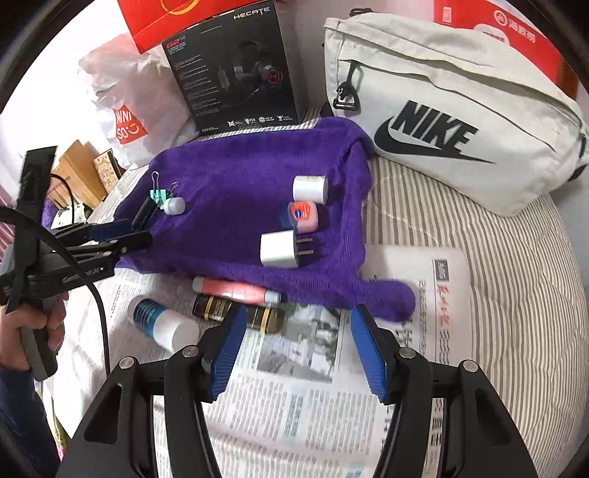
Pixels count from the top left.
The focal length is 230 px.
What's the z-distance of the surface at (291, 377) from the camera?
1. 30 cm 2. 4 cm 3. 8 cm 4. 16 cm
4. 16 cm
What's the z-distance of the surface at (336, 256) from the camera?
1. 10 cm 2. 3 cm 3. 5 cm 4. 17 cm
4. 17 cm
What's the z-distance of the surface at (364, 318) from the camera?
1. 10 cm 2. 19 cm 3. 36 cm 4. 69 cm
1. 10 cm
